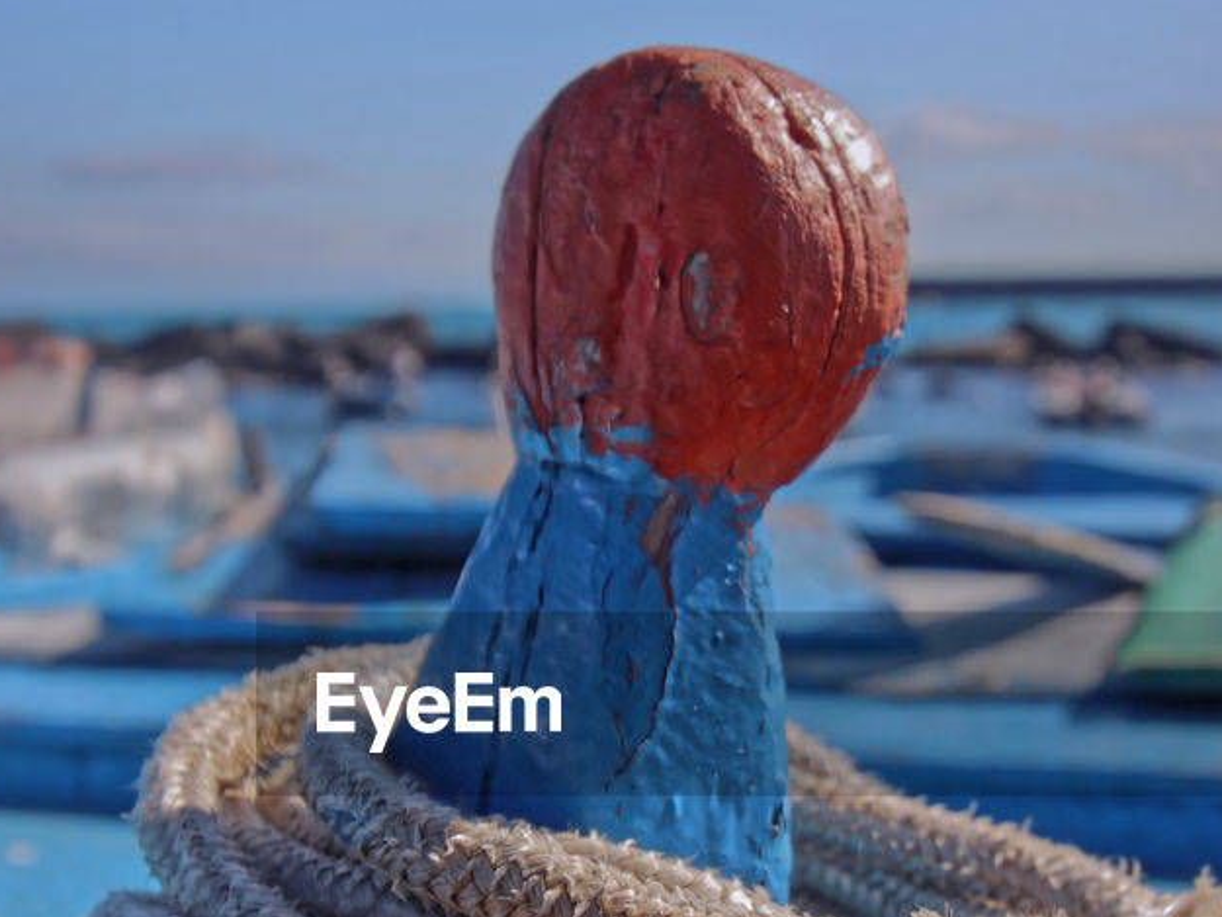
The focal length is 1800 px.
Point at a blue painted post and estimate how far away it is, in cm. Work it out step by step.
Pixel: (663, 440)
Opposite edges: (595, 831), (730, 57)
Apparent span = √((730 - 595)² + (831 - 57)²) = 786 px
Physical span ≈ 17.8 cm
Distance = focal length · physical span / apparent span = 1800 · 17.8 / 786 = 40.8 cm
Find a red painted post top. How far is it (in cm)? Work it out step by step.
Pixel: (697, 266)
Opposite edges: (677, 49), (722, 485)
Apparent span = √((722 - 677)² + (485 - 49)²) = 438 px
Physical span ≈ 9.6 cm
Distance = focal length · physical span / apparent span = 1800 · 9.6 / 438 = 39.5 cm
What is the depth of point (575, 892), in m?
0.380
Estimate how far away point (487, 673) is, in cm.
44.1
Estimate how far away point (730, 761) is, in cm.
44.6
